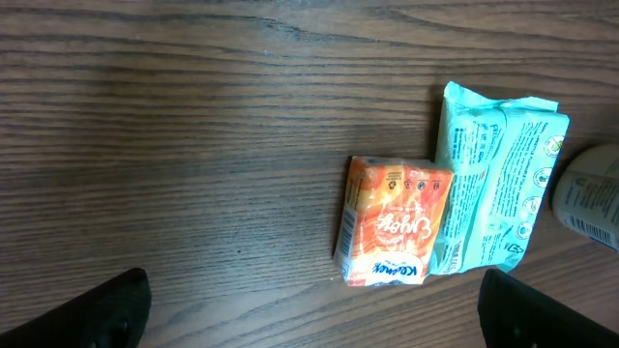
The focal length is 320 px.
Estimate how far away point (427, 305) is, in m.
0.240
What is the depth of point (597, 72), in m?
0.204
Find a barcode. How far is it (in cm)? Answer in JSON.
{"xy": [349, 218], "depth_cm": 17.8}
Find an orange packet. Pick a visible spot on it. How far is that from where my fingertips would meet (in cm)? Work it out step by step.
Where the fingertips would meet: at (307, 286), depth ≈ 9.5 cm
Orange packet: at (397, 188), depth ≈ 16.7 cm
Ahead = object depth − fingertip depth = 16.7 − 9.5 = 7.2 cm
Right of the fingertips ≈ 4.7 cm
Down from the fingertips ≈ -2.7 cm
Straight-line distance = √(ahead² + right² + down²) = √(7.2² + 4.7² + (-2.7)²) = 9.0 cm
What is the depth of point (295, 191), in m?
0.181
